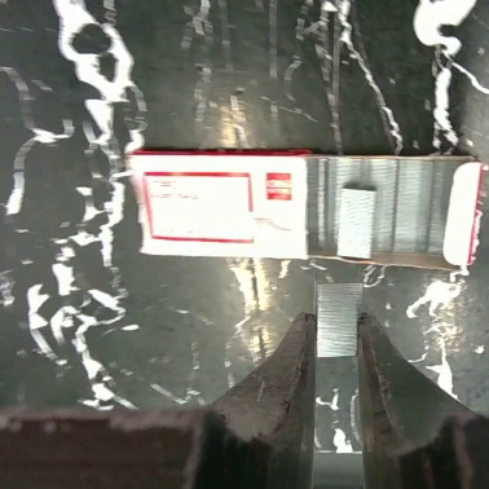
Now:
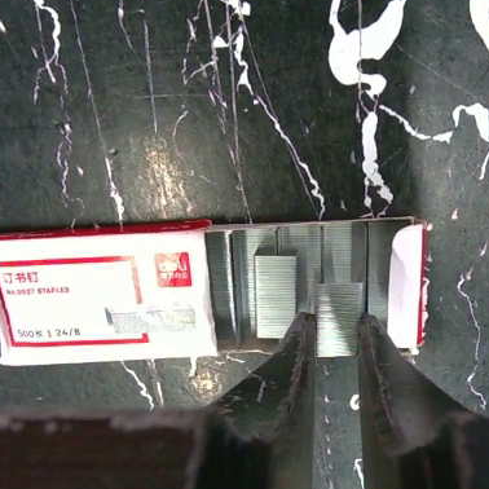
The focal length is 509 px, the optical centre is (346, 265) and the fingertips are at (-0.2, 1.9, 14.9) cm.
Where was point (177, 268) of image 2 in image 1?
[282, 185]
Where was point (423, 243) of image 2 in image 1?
[479, 181]
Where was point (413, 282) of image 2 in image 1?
[468, 214]
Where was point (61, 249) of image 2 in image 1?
[196, 164]
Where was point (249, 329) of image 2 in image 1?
[332, 240]
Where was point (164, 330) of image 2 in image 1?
[268, 235]
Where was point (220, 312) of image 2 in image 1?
[311, 224]
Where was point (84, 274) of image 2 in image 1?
[211, 185]
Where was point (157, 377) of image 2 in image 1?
[257, 273]
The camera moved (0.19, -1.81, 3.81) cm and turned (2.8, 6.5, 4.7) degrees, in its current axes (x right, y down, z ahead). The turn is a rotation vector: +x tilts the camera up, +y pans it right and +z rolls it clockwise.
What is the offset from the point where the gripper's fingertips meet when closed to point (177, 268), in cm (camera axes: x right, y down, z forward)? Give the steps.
Match in image 1: (282, 185)
Lens distortion: small
Corrected for the turn = (282, 185) rotated by (-2.8, -6.5, -4.7) degrees = (217, 217)
Shift in y = 217 - 268 = -51 px
Pixels from centre = 217 - 265 = -48 px
Depth = (focal length · move down - pixels from centre · move ahead) / shift = (509 · (-1.81) - (-48) · 3.81) / (-51) = (-921.29 - (-182.88)) / (-51) = -738.41 / (-51) = 14.5 cm
Right of the camera = (x - centre x) · depth / focal length = (177 - 346) · 14.5 / 509 = -4.8 cm
Down from the camera = (y - centre y) · depth / focal length = (268 - 265) · 14.5 / 509 = 0.1 cm
From the fingertips = (right, down, depth) - fingertips = (-4.8, 0.1, 14.5) - (-0.2, 1.9, 14.9) = (-4.6, -1.8, -0.4) cm
Is that point where the fingertips would close? maybe
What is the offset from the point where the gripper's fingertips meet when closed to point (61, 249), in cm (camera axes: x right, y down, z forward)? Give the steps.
Match in image 1: (196, 164)
Lens distortion: small
Corrected for the turn = (196, 164) rotated by (-2.8, -6.5, -4.7) degrees = (125, 201)
Shift in x = 125 - 61 = 64 px
Pixels from centre = 125 - 346 = -221 px
Depth = (focal length · move right - pixels from centre · move ahead) / shift = (509 · 0.19 - (-221) · 3.81) / 64 = (96.71 - (-842.01)) / 64 = 938.72 / 64 = 14.7 cm
Right of the camera = (x - centre x) · depth / focal length = (61 - 346) · 14.7 / 509 = -8.2 cm
Down from the camera = (y - centre y) · depth / focal length = (249 - 265) · 14.7 / 509 = -0.5 cm
From the fingertips = (right, down, depth) - fingertips = (-8.2, -0.5, 14.7) - (-0.2, 1.9, 14.9) = (-8.0, -2.4, -0.2) cm
Is that point where the fingertips would close? no
